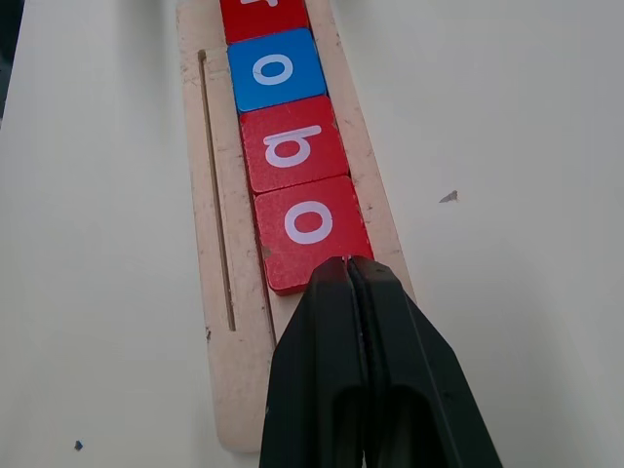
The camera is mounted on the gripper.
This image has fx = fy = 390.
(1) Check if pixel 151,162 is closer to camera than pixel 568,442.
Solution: no
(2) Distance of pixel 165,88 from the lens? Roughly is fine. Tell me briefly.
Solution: Around 154 millimetres.
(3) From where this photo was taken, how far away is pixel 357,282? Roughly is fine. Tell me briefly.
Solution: Its depth is about 78 millimetres.
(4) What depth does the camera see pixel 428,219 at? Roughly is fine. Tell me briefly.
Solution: I'd estimate 127 millimetres.
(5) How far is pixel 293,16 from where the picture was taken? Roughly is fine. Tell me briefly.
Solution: I'd say 136 millimetres.
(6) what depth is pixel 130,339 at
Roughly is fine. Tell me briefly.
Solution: 122 millimetres, roughly.
